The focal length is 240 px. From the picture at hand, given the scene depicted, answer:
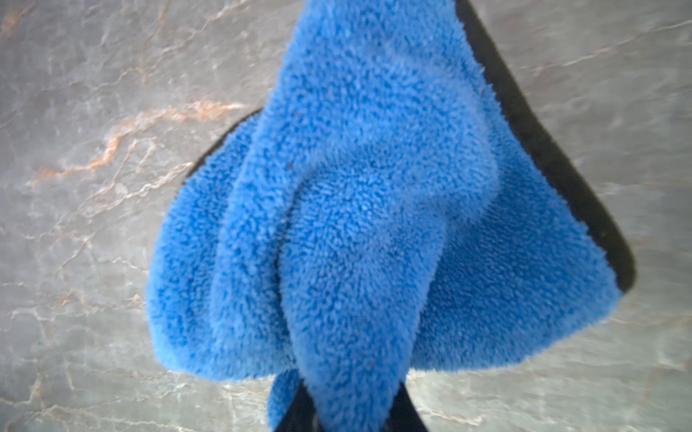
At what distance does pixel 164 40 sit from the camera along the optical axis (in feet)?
0.479

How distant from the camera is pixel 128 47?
0.496 feet

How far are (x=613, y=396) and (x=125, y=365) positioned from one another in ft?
0.975

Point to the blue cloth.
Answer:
(373, 206)

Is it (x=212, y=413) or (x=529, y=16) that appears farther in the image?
(x=212, y=413)

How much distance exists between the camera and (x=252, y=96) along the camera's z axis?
140 mm

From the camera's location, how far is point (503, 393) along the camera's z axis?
0.128 m

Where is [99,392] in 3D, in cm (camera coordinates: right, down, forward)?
(-18.5, 12.5, 18.2)

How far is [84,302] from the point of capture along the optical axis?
0.580ft

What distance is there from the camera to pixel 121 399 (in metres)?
0.178

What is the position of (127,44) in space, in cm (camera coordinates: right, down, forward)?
(-13.7, -9.9, 15.1)

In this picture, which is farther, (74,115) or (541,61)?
(74,115)

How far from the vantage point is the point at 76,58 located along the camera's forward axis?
15.9 cm

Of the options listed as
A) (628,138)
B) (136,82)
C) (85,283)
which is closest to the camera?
(628,138)

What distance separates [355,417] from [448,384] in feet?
0.333

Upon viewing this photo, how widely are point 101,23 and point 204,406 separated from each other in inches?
9.57

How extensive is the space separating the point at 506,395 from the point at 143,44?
28.2 centimetres

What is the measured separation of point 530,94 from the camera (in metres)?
0.115
